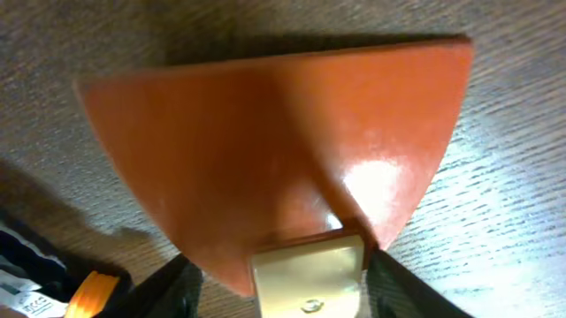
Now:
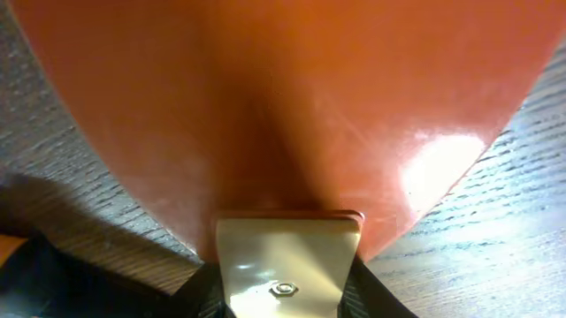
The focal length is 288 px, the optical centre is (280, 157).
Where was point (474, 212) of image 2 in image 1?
[465, 263]
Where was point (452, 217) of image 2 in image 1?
[449, 267]
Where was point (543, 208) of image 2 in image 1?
[519, 261]
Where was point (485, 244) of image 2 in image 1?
[477, 290]
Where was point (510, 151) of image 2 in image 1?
[489, 218]
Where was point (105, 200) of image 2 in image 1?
hidden
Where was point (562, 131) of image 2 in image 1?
[524, 205]
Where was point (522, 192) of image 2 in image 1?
[501, 248]
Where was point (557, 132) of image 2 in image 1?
[520, 206]
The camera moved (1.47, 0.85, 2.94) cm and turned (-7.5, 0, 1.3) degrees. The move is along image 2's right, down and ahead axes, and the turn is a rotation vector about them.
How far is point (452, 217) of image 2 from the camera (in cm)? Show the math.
Match in image 1: (449, 267)
Lens distortion: small
With the camera's turn undone = (449, 267) rotated by (7.5, 0, -1.3) degrees = (444, 222)
Disparity in x = 444 - 452 = -8 px, too small to triangulate
Estimated depth ≈ 8.9 cm
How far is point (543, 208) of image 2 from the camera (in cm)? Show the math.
Match in image 1: (519, 261)
Lens distortion: small
With the camera's turn undone = (519, 261) rotated by (7.5, 0, -1.3) degrees = (512, 215)
Disparity in x = 512 - 543 = -31 px
Pixels from centre = 512 - 280 = 232 px
Depth = (focal length · move right - pixels from centre · move ahead) / disparity = (288 · 1.47 - 232 · 2.94) / (-31) = (423.36 - 682.08) / (-31) = -258.72 / (-31) = 8.3 cm
